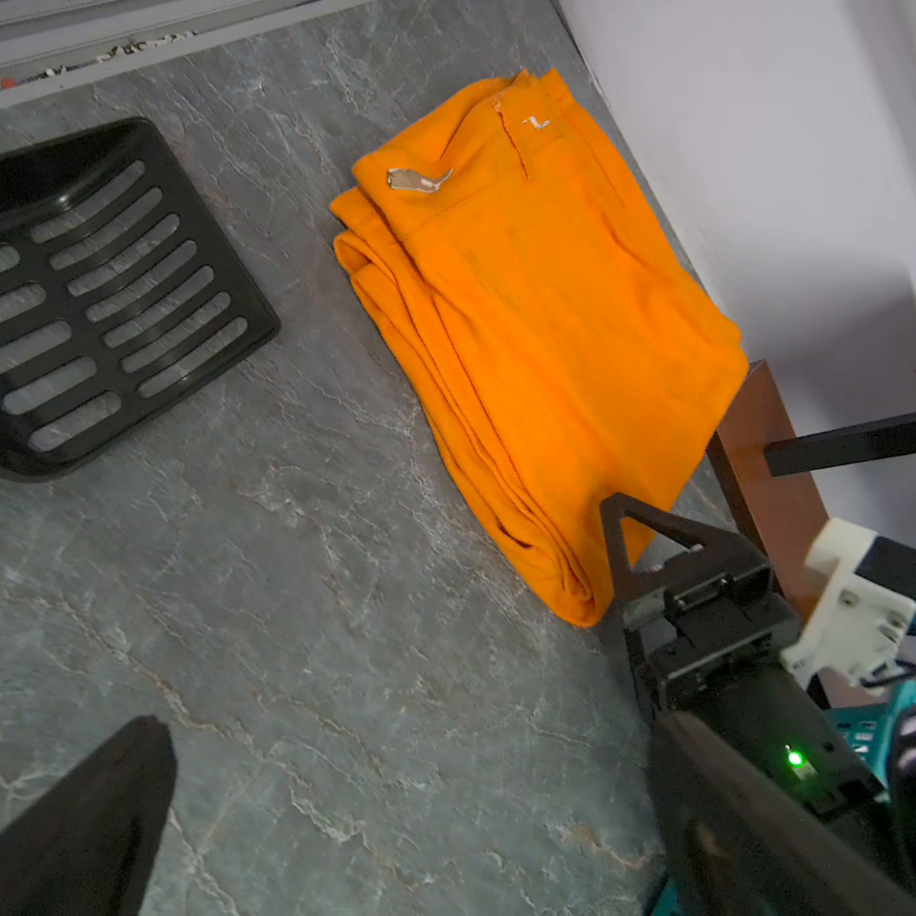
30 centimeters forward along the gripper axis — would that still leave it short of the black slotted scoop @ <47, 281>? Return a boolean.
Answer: False
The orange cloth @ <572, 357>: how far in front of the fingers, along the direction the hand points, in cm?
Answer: 26.4
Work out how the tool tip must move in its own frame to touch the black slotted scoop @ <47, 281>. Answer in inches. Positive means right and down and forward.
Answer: -5.5, -2.1, 5.8
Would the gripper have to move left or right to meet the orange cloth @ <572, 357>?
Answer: right
